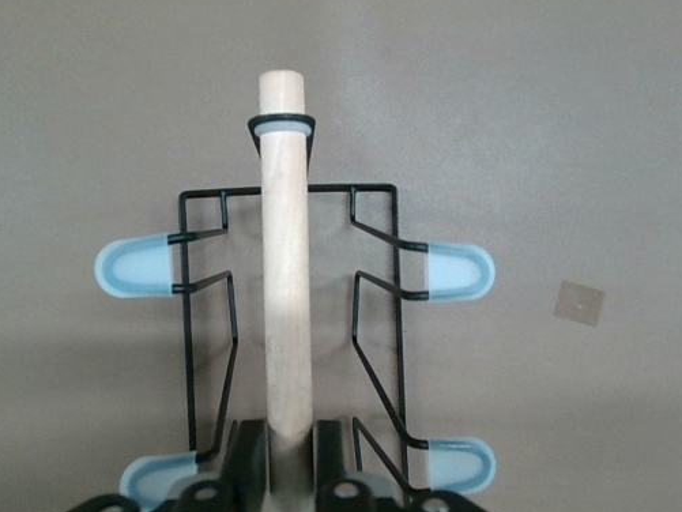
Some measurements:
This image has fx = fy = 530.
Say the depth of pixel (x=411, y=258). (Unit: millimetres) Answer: approx. 329mm
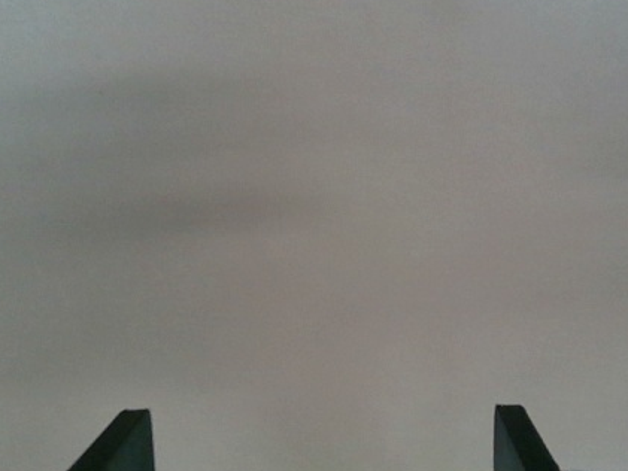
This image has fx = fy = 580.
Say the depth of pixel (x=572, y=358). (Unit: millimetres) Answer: approx. 610mm
